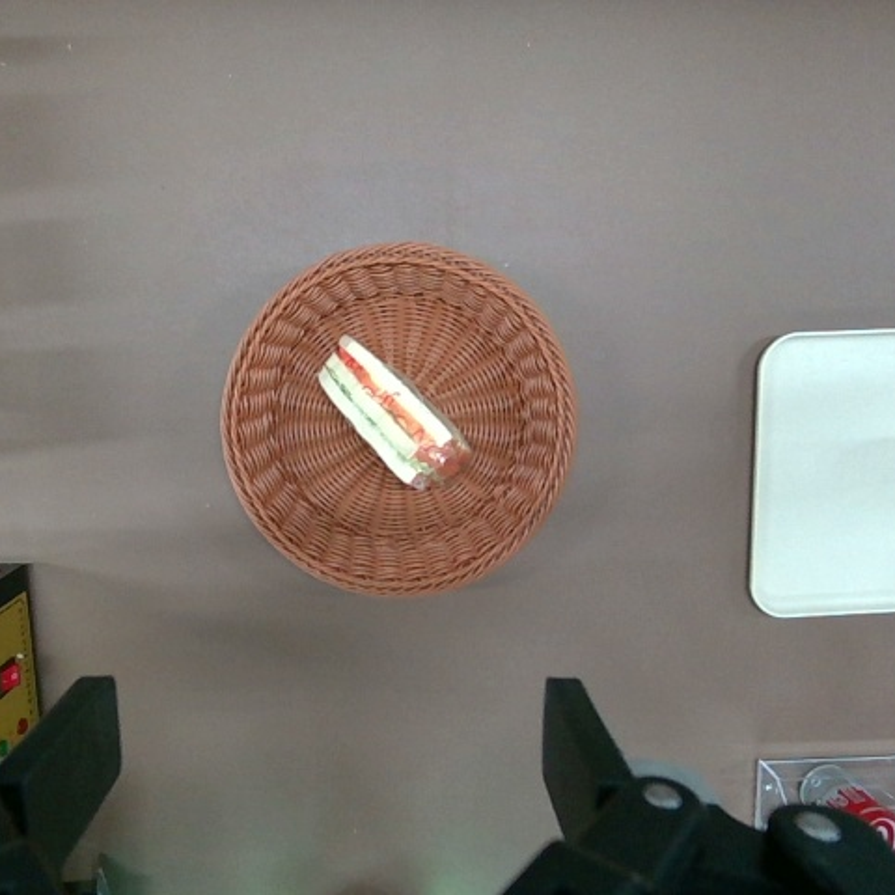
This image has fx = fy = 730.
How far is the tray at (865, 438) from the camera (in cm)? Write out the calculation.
Actual span ~ 25.4 cm
Opposite edges: (865, 330), (865, 612)
Apparent span = 612 - 330 = 282 px
Distance = focal length * actual span / apparent span = 730 * 25.4 / 282 = 65.8 cm
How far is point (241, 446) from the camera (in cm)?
56.5
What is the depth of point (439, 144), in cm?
58.9
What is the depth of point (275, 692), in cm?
65.7
